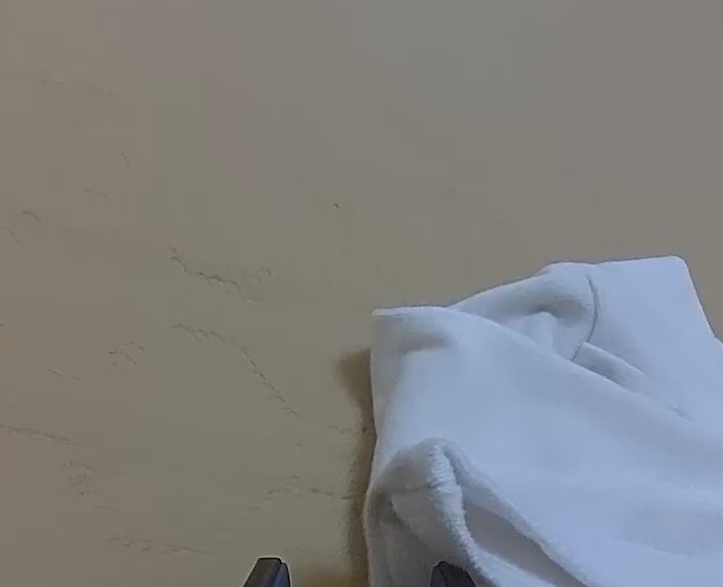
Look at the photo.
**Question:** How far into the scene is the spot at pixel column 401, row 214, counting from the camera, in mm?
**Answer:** approximately 333 mm

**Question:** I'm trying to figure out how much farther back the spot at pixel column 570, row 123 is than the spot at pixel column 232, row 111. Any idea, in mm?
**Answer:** approximately 75 mm

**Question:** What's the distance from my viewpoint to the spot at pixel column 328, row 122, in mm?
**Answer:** approximately 354 mm

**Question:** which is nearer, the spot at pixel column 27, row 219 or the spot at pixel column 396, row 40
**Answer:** the spot at pixel column 27, row 219

